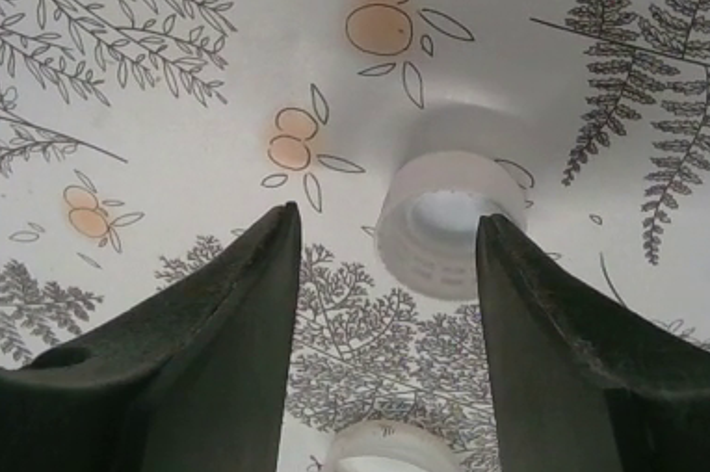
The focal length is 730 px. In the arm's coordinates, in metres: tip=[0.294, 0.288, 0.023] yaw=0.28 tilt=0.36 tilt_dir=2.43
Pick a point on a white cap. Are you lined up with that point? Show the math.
White cap: at (439, 197)
Going straight down, the gripper lands at: (395, 200)
Gap right in the picture ≈ 0.009 m
Gap up in the picture ≈ 0.002 m
Picture right, in the arm's axes = (cos(yaw), sin(yaw)) = (cos(0.28), sin(0.28)) = (0.961, 0.276)
Picture up, in the arm's axes = (-sin(yaw), cos(yaw)) = (-0.276, 0.961)
Move = gap right * picture right + gap up * picture up = 0.009 * (0.961, 0.276) + 0.002 * (-0.276, 0.961) = (0.008, 0.004) m
Goal = tip + move = (0.294, 0.288) + (0.008, 0.004) = (0.302, 0.292) m
Length of the move = sqrt(0.008^2 + 0.004^2) = 0.009 m
Lined up (within 0.02 m)? 0.009 < 0.02, so yes
